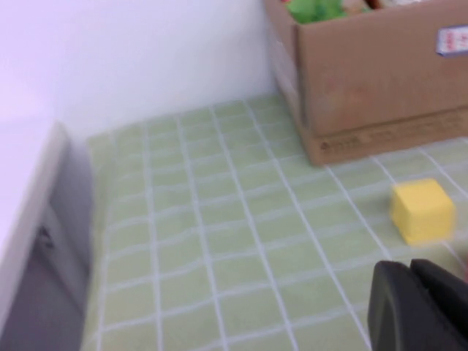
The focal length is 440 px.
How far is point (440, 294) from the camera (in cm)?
9.3
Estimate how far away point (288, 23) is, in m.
0.39
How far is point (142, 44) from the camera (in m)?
0.57
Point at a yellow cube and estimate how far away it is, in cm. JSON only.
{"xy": [423, 210], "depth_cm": 34.4}
